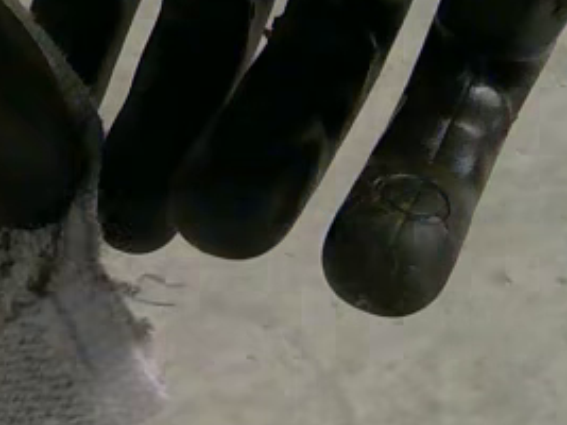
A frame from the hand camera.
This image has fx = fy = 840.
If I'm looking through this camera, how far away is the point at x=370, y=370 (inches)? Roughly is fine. 25
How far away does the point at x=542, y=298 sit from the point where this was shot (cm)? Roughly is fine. 64
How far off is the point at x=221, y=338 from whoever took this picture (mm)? 651
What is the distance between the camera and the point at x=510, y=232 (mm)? 637
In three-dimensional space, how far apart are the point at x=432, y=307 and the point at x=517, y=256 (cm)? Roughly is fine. 7
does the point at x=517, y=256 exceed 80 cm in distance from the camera no
